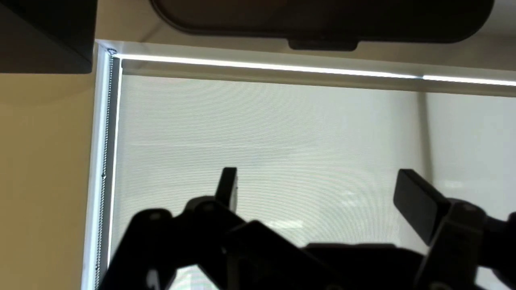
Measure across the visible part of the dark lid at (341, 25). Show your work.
Actual size ~ 20.2 cm
Opposite edges: (170, 25), (483, 25)
Apparent size = 483 - 170 = 313 px
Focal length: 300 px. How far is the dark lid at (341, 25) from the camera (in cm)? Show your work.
Distance = focal length * actual size / apparent size = 300 * 20.2 / 313 = 19.4 cm
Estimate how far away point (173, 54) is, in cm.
72.2
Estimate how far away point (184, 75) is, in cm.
76.0
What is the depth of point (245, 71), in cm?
77.6
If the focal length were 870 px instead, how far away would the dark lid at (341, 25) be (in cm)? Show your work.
Distance = focal length * actual size / apparent size = 870 * 20.2 / 313 = 56.1 cm
